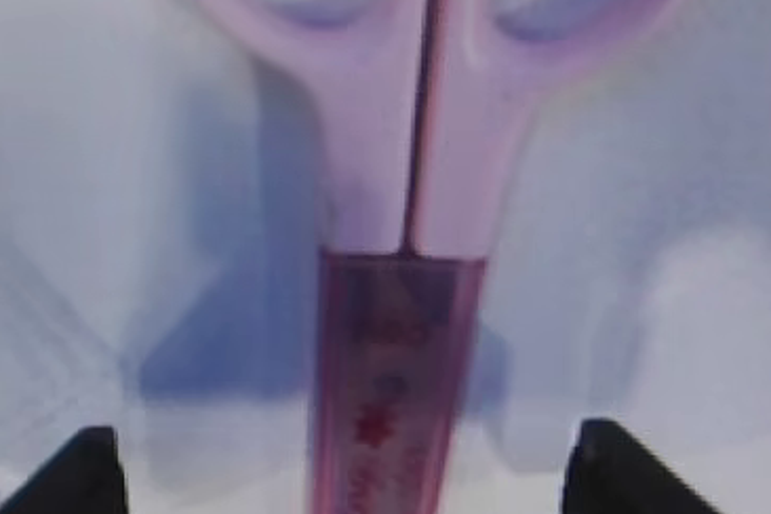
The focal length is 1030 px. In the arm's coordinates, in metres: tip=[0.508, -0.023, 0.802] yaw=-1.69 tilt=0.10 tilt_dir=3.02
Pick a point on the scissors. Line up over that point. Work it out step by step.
Scissors: pixel (428, 85)
Where the gripper would land: (342, 445)
Gap right in the picture ≈ 0.009 m
Gap up in the picture ≈ 0.042 m
Picture right, in the arm's axes = (cos(yaw), sin(yaw)) = (cos(-1.69), sin(-1.69)) = (-0.119, -0.993)
Picture up, in the arm's axes = (-sin(yaw), cos(yaw)) = (0.993, -0.119)
Move = gap right · picture right + gap up · picture up = 0.009 · (-0.119, -0.993) + 0.042 · (0.993, -0.119) = (0.041, -0.014) m
Goal = tip + move = (0.508, -0.023) + (0.041, -0.014) = (0.549, -0.037) m
Distance to move = √(0.041² + (-0.014)²) = 0.043 m
Lined up before moving (within 0.02 m)? 0.043 ≥ 0.02, so no
